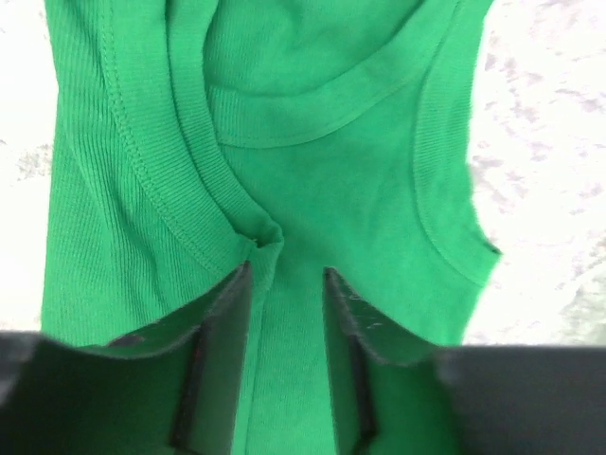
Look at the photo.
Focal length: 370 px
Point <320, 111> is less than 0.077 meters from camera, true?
No
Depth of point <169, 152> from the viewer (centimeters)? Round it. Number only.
16
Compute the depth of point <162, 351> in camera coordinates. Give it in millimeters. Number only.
65
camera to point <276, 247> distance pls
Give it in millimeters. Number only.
189
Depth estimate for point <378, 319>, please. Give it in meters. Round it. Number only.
0.09
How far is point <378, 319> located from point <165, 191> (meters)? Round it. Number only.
0.11
